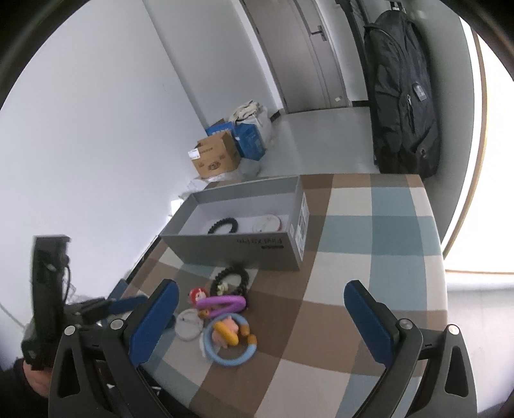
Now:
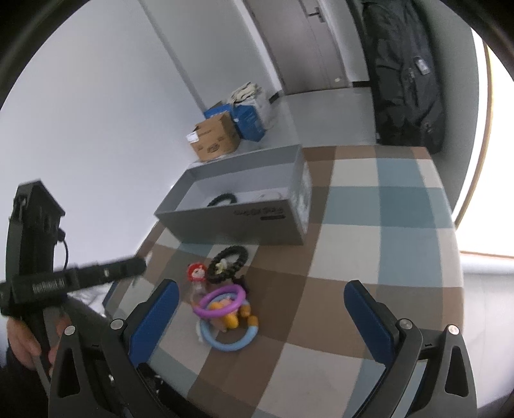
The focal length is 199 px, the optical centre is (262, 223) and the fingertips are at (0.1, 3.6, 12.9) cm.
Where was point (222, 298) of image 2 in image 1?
[224, 318]
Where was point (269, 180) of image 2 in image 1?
[269, 207]
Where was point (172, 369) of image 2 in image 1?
[175, 381]
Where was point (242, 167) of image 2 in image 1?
[243, 194]
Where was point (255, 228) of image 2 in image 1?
[255, 254]
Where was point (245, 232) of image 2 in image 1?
[246, 257]
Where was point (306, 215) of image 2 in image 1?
[303, 244]
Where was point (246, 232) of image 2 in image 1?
[247, 257]
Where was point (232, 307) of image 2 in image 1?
[233, 326]
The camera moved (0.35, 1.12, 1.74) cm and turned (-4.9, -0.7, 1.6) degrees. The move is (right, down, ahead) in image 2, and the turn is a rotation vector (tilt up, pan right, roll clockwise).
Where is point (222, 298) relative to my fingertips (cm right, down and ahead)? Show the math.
Same point in image 1: (224, 318)
Lens distortion: small
Corrected for the turn = (224, 318) rotated by (4.9, 0.7, -1.6) degrees = (230, 299)
Shift in x = 230 - 222 = 8 px, too small to triangulate
Depth by eye ~ 18.3 cm
Right of the camera ~ -4.0 cm
Down from the camera ~ 7.4 cm
Offset = (right, down, depth) - fingertips = (-4.0, 7.4, 18.3) - (0.1, 3.6, 12.9) = (-4.1, 3.8, 5.4) cm
Between the fingers? no
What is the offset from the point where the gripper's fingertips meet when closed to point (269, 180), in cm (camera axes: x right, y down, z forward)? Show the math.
Same point in image 1: (269, 207)
Lens distortion: small
Corrected for the turn = (269, 207) rotated by (4.9, 0.7, -1.6) degrees = (271, 189)
Shift in y = 189 - 180 = 9 px, too small to triangulate
Depth by eye ~ 26.6 cm
Right of the camera ~ 1.0 cm
Down from the camera ~ -5.9 cm
Offset = (right, down, depth) - fingertips = (1.0, -5.9, 26.6) - (0.1, 3.6, 12.9) = (0.9, -9.5, 13.7) cm
Between the fingers? no
